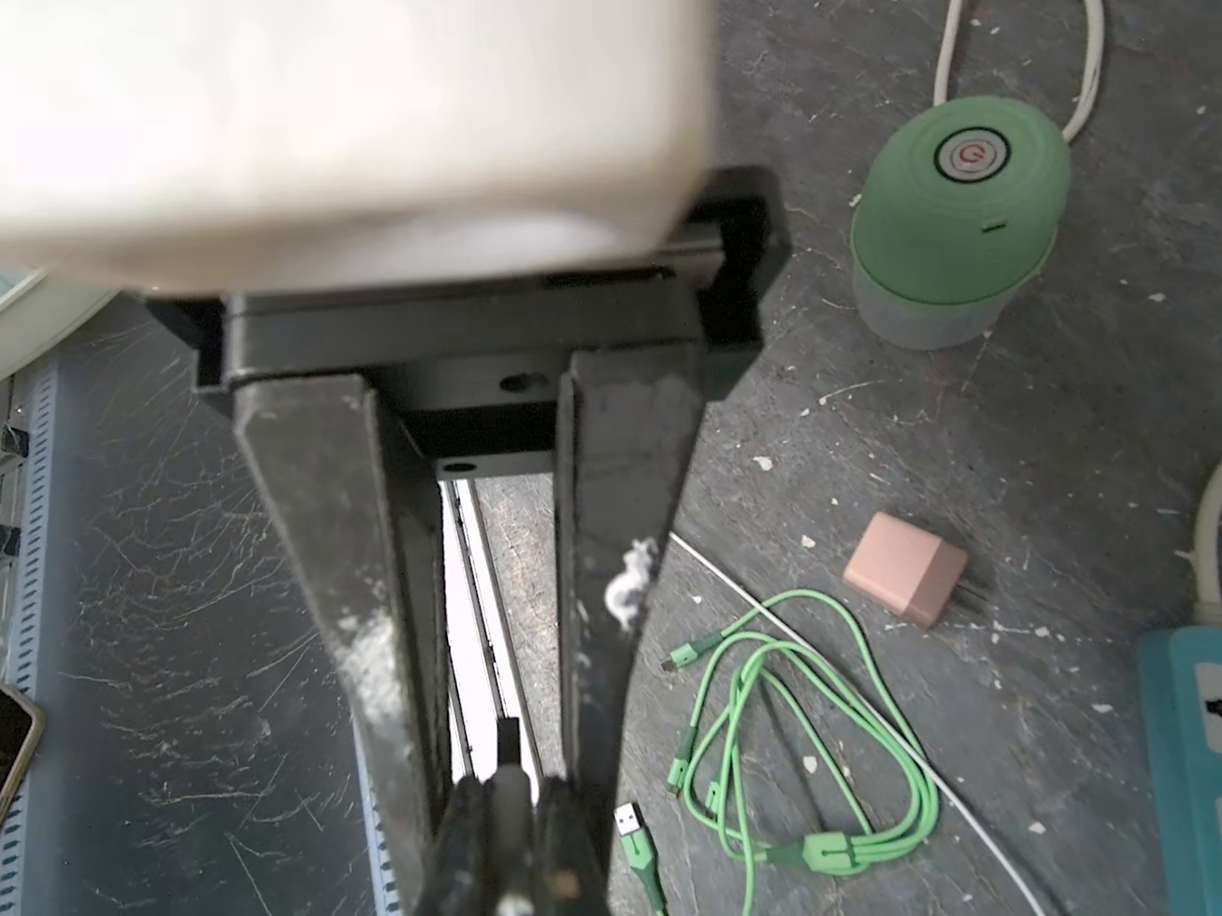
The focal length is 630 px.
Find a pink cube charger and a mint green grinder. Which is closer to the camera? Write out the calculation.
Pink cube charger: pixel (907, 579), depth ≈ 32.3 cm
Mint green grinder: pixel (961, 207), depth ≈ 28.5 cm
Comparison: 28.5 < 32.3
Closer to the camera: mint green grinder
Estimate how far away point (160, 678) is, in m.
0.530
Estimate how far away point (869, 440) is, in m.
0.375
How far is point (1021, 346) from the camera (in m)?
0.358
